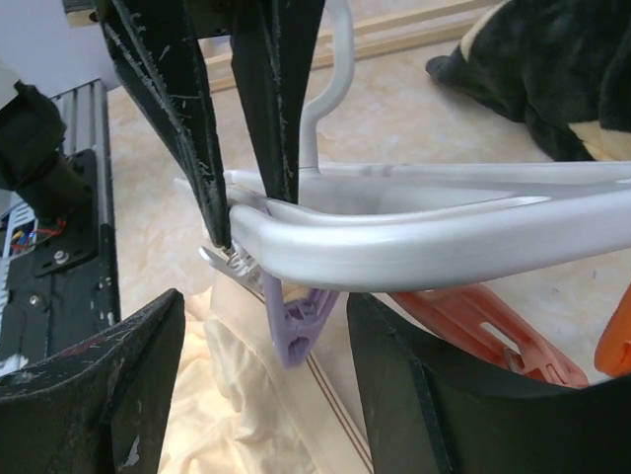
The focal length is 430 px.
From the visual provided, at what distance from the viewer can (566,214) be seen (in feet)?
0.276

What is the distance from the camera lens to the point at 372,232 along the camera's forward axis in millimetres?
77

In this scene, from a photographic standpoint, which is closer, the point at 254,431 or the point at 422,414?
the point at 422,414

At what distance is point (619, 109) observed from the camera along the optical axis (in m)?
0.304

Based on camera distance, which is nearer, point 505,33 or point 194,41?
point 194,41

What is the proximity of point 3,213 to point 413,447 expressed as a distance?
58.5 centimetres

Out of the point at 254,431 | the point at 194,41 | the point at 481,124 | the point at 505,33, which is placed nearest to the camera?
the point at 194,41

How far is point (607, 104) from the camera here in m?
0.307

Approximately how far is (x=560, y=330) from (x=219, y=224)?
10.45 inches

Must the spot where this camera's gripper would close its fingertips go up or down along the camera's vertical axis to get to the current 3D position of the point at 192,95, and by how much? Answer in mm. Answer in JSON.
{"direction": "up", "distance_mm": 59}

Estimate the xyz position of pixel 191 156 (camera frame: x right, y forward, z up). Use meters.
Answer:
(-0.036, 0.120, 0.023)

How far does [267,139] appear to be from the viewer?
0.443ft

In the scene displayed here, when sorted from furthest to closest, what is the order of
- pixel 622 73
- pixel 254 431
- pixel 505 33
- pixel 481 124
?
pixel 481 124 → pixel 505 33 → pixel 622 73 → pixel 254 431

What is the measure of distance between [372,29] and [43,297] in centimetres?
48.3

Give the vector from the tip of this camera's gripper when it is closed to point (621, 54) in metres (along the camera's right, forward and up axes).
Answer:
(0.210, 0.138, 0.137)

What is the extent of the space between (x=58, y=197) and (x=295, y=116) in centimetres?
42.2

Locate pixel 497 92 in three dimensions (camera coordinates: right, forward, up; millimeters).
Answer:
(165, 402, 132)

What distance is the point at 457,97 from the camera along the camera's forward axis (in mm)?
475

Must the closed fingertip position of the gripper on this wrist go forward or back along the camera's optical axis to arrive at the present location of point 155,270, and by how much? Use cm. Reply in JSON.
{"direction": "forward", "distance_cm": 25.4}

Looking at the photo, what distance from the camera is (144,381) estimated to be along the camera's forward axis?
3.87 inches

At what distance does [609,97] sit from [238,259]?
293 mm

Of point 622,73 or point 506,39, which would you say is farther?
point 506,39

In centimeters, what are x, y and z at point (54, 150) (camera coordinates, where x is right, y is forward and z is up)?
(-27.6, 42.7, 9.1)

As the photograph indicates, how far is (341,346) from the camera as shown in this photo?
320 mm

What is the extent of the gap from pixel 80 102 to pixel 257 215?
0.683 meters

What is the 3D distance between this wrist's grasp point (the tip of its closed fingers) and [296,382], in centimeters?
15.8

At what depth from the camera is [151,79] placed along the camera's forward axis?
109mm
